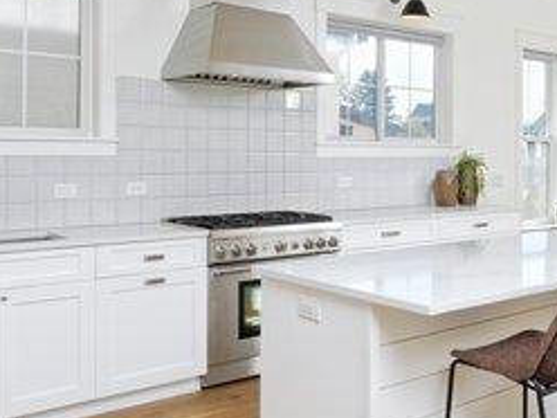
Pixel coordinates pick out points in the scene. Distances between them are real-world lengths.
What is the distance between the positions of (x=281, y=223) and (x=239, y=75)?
887mm

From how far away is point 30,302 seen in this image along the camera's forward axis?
352 centimetres

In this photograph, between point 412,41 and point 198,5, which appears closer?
point 198,5

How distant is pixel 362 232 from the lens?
15.0ft

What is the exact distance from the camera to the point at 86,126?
4305mm

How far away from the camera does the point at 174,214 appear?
14.8 ft

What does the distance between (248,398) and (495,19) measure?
155 inches

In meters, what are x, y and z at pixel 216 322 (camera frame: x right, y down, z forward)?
(-0.32, 0.61, 4.10)

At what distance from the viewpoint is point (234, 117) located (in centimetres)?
467

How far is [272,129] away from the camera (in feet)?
15.8

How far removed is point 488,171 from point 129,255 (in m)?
3.45

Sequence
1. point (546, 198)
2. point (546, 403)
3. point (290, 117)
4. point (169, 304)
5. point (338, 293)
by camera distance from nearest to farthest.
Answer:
point (338, 293)
point (546, 403)
point (169, 304)
point (290, 117)
point (546, 198)

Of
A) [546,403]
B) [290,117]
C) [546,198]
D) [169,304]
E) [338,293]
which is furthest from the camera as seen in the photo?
[546,198]

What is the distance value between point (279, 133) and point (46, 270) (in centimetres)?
186

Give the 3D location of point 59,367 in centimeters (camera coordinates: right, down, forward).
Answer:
(-100, 73, 364)

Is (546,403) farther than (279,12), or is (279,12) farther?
(279,12)

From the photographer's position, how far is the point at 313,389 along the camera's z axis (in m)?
2.55

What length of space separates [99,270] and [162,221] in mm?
745

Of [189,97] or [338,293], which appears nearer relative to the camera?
[338,293]

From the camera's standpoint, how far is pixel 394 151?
5455 millimetres

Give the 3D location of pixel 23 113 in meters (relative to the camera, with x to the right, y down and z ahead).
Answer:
(-1.37, -0.53, 4.19)

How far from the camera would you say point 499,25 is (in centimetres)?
609

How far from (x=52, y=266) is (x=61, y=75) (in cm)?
127
